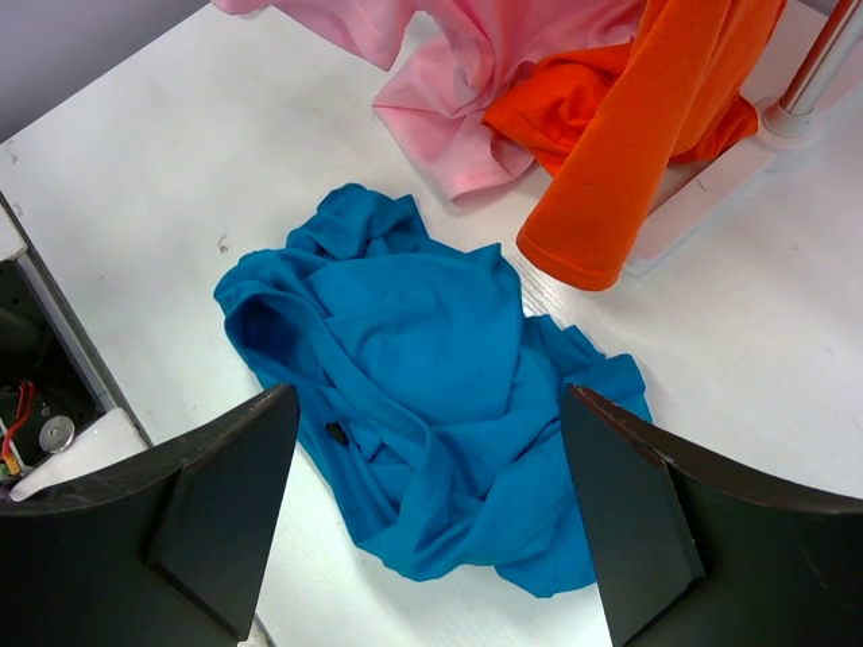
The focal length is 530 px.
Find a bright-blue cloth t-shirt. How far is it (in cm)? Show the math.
Location: (411, 353)
Endpoints: (340, 509), (520, 297)
Apparent size = √((520 − 340)² + (509 − 297)²) = 278 px
Real size ≈ 18.4 cm
Distance from the camera = focal length × real size ÷ apparent size = 530 × 18.4 ÷ 278 = 35.1 cm
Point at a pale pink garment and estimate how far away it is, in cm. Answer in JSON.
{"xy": [433, 104], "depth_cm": 47.0}
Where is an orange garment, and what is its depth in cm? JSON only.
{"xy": [654, 101], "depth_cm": 22.0}
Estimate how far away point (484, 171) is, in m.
0.438
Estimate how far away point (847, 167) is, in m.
0.431
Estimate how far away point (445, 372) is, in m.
0.352
